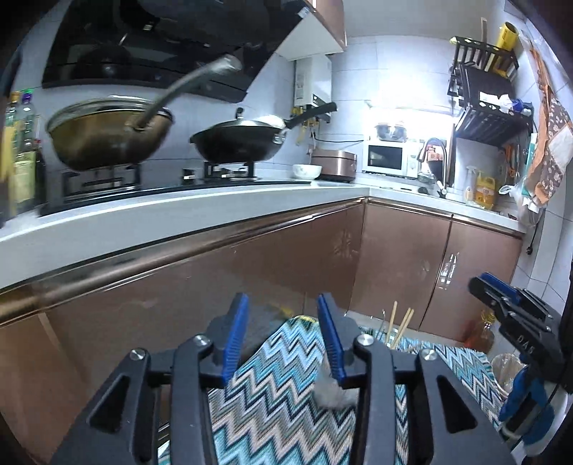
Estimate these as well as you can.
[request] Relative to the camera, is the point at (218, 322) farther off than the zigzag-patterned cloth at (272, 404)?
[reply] no
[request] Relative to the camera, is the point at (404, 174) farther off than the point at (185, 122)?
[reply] yes
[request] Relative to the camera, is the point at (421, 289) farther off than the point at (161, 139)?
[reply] yes
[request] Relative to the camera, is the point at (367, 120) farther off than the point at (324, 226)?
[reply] yes
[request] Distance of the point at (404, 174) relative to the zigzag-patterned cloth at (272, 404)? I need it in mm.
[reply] about 1515 mm
